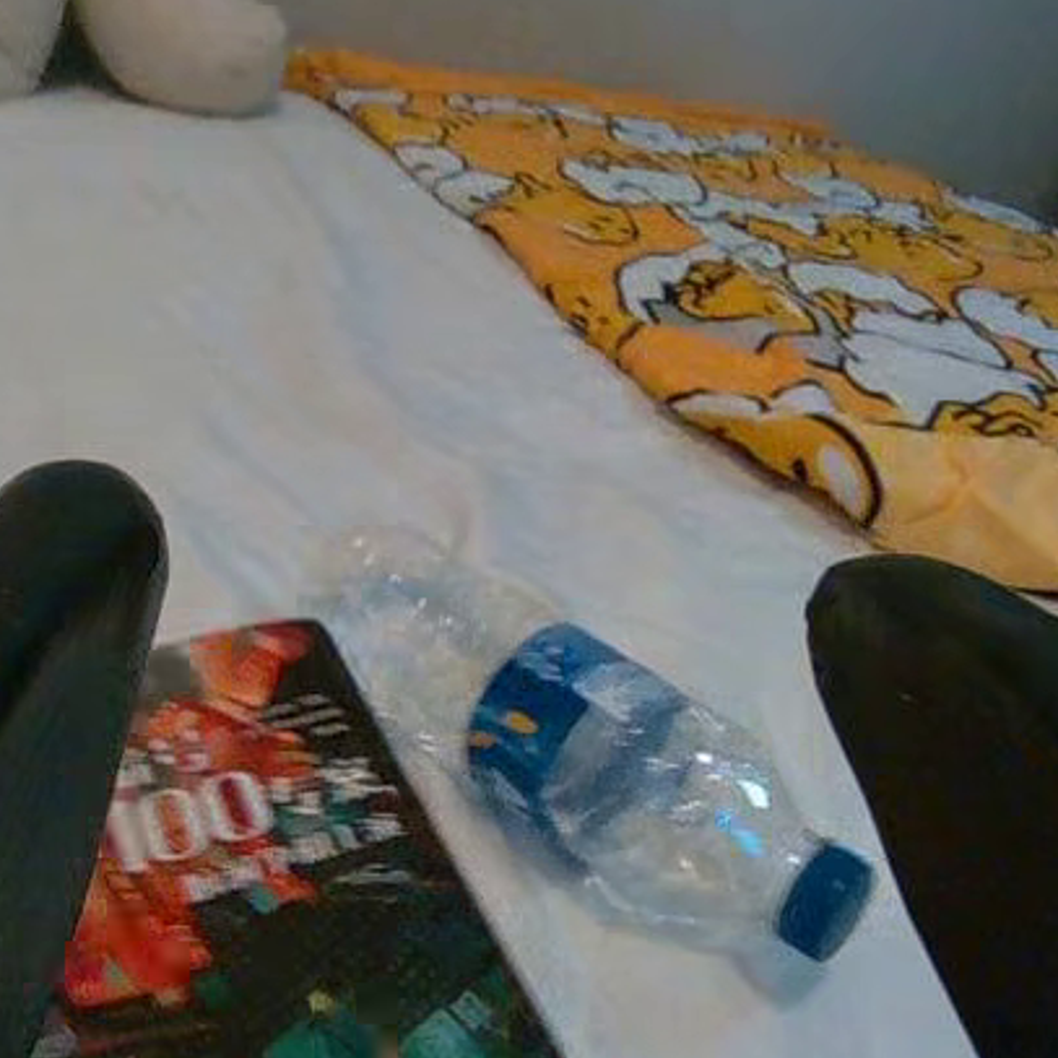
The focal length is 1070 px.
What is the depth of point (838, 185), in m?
1.153
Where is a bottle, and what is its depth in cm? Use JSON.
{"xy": [661, 796], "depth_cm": 32.0}
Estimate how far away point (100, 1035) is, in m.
0.252
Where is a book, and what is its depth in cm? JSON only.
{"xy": [284, 944], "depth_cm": 27.7}
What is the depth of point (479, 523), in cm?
48.1
